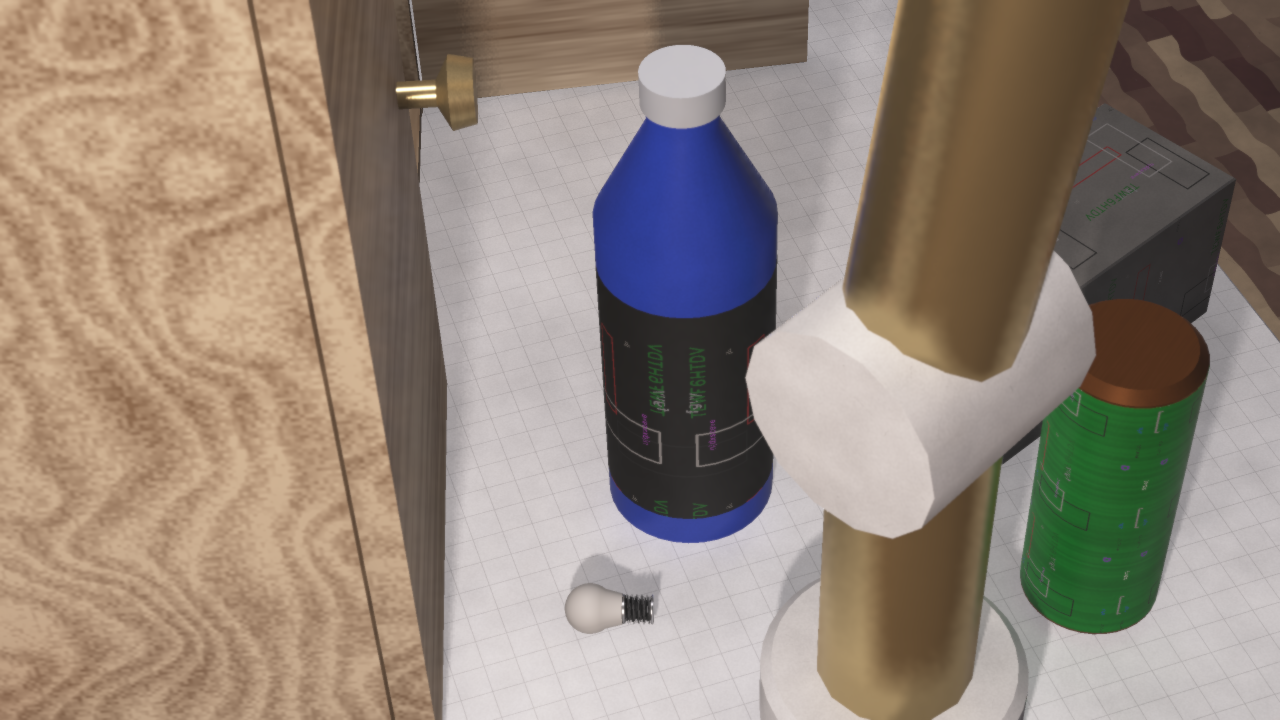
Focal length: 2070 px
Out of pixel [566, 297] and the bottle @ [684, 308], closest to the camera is the bottle @ [684, 308].
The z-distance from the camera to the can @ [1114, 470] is 73 cm.
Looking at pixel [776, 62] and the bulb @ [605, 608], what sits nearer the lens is the bulb @ [605, 608].
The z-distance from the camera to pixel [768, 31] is 104 cm.
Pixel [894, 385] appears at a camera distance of 59 cm.
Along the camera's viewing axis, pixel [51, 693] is 71 cm out.
